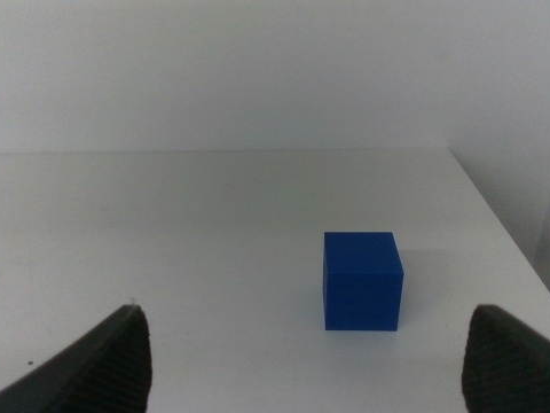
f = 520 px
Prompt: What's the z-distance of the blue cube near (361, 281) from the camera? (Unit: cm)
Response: 33.3

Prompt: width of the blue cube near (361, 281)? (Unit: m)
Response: 0.050

